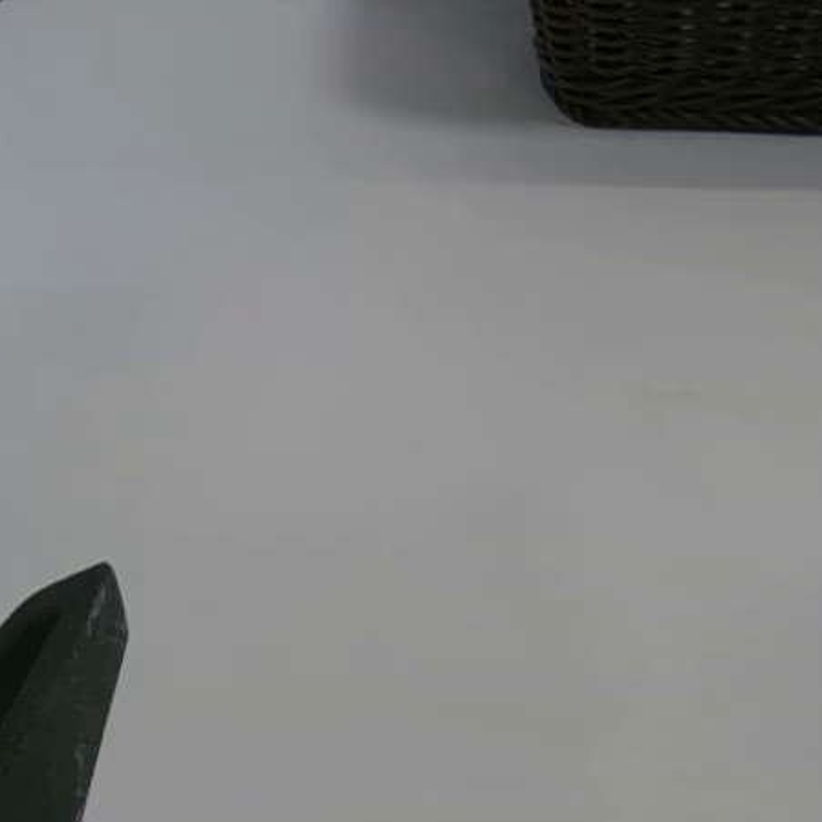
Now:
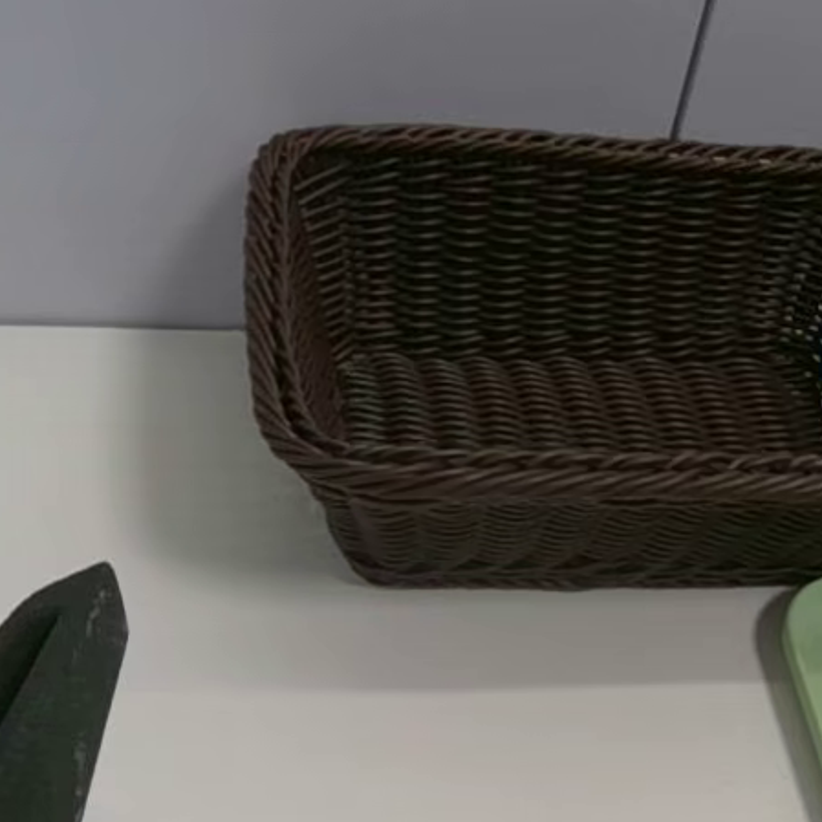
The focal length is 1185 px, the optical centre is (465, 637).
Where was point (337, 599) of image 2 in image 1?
[554, 138]
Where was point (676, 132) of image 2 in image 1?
out of view
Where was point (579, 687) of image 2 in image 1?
[818, 194]
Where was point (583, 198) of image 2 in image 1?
out of view
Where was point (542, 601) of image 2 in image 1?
[772, 144]
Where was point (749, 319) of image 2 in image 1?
out of view
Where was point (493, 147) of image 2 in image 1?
out of view
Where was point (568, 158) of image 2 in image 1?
out of view
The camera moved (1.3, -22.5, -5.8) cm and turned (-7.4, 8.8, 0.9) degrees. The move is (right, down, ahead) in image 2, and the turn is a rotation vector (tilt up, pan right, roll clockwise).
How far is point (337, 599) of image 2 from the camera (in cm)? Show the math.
Match in image 1: (554, 138)
Lens distortion: small
Without the rotation = (554, 138) rotated by (7.4, -8.8, -0.9) degrees = (362, -54)
Shift in y = -54 - 599 = -653 px
Pixels from centre = -54 - 637 = -691 px
Depth = (focal length · move down - pixels from centre · move ahead) / shift = (1185 · (-22.5) - (-691) · (-5.8)) / (-653) = (-26662.5 - 4007.8) / (-653) = -30670.3 / (-653) = 47.0 cm
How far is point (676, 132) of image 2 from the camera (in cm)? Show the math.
Match in image 1: out of view, so can't triangulate
Estimated depth ≈ 50.8 cm
